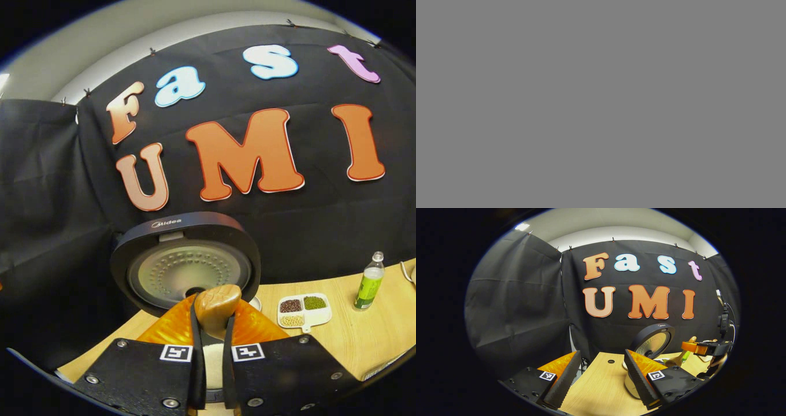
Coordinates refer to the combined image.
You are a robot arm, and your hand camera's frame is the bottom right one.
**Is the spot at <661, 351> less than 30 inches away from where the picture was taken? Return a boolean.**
true

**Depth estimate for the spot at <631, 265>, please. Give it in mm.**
about 711 millimeters

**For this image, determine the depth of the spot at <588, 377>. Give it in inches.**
about 18.7 inches

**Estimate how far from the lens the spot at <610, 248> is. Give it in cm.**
about 75.9 centimeters

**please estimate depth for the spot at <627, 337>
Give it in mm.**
about 810 millimeters

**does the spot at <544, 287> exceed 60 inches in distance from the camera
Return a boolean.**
false

